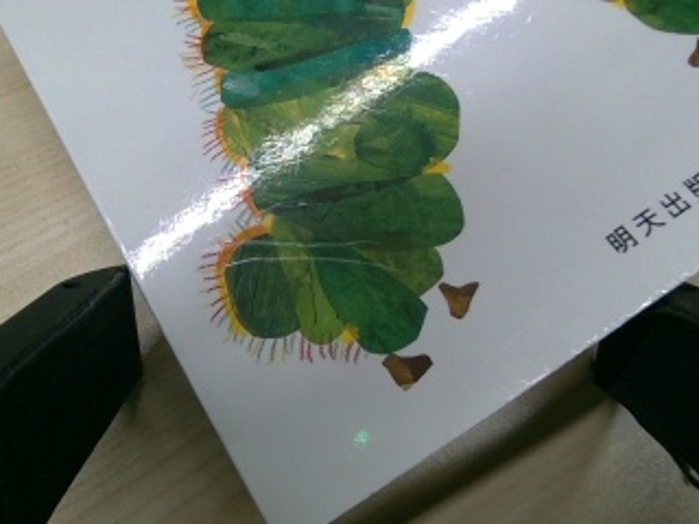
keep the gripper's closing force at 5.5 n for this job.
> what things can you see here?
a white book with a green caterpillar picture, a light wood-look surface, and two black gripper fingers.
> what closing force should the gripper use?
5.5 n
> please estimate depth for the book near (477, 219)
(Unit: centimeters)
7.6 cm.
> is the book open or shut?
shut
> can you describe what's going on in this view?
a glossy white book with a green caterpillar illustration and some dark chinese characters lies on a light wood-look surface. a bright streak of glare runs across the cover, and black gripper fingers show at the left and right edges.
